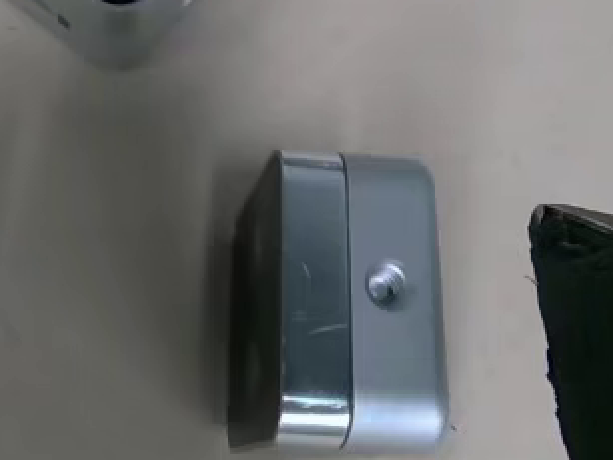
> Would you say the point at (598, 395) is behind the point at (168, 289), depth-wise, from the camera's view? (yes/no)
No
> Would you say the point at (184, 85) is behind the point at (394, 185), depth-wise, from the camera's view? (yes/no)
Yes
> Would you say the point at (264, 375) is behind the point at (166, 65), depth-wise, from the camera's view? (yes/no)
No
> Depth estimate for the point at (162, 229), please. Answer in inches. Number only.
6.1
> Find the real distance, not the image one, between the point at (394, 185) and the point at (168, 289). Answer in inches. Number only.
1.8
